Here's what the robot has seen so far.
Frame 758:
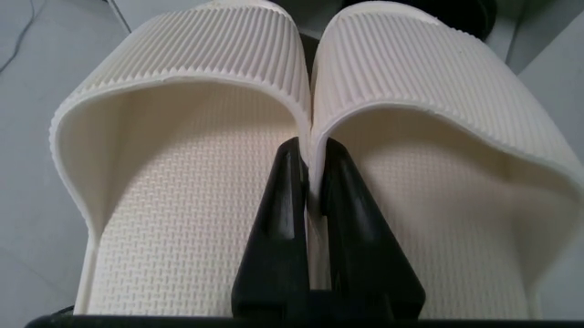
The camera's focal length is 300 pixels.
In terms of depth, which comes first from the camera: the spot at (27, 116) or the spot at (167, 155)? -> the spot at (167, 155)
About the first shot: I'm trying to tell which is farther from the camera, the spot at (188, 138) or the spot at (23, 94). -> the spot at (23, 94)
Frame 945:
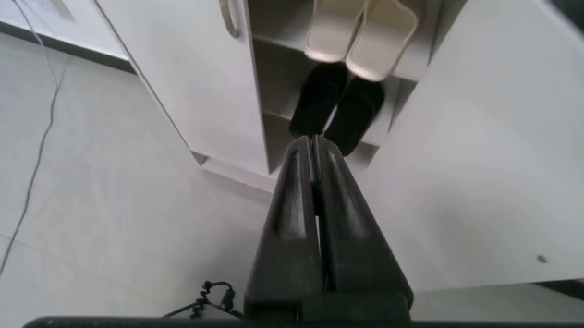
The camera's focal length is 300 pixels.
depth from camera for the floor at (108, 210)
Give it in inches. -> 40in
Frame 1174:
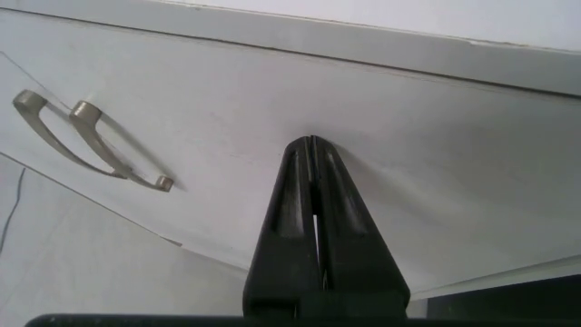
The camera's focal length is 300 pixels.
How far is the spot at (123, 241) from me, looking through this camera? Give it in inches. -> 35in
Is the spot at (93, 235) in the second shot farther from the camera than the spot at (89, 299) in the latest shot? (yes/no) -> yes
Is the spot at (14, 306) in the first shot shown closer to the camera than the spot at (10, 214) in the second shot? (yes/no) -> yes
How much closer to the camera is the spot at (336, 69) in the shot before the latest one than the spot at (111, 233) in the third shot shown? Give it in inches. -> 8in
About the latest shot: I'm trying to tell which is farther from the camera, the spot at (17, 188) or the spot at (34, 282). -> the spot at (17, 188)
